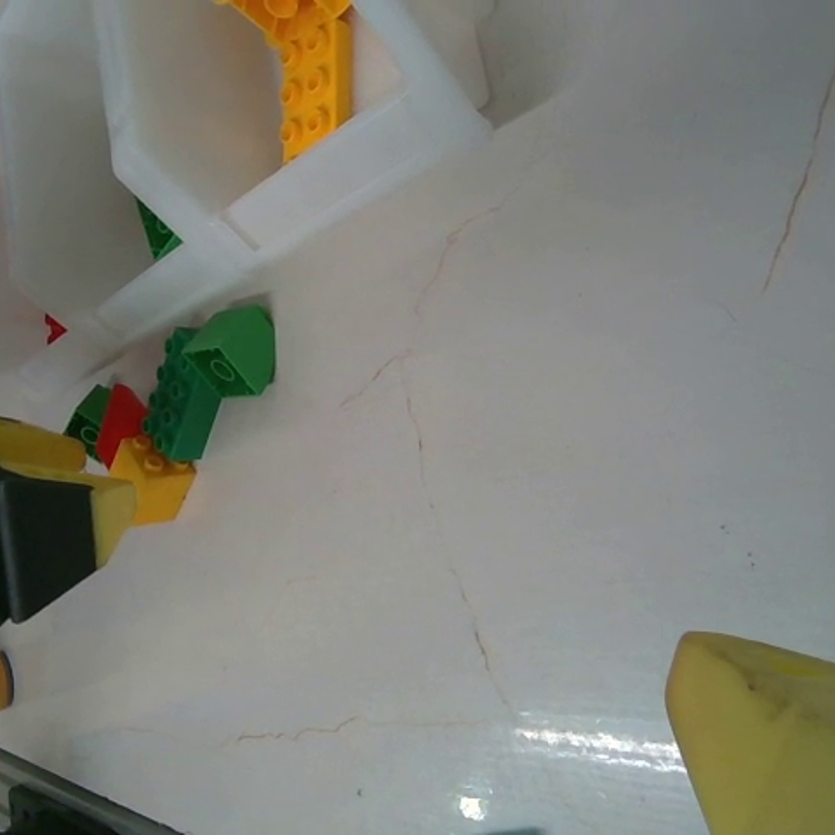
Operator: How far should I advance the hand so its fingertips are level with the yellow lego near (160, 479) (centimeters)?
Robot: 23.5
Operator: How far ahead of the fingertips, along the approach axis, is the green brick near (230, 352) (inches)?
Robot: 8.4
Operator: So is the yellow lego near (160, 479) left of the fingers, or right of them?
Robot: left
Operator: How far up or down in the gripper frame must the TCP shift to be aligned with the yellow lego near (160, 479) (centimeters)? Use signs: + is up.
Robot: -11.7
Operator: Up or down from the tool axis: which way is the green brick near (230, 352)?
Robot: down
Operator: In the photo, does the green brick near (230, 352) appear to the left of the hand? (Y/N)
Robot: Y
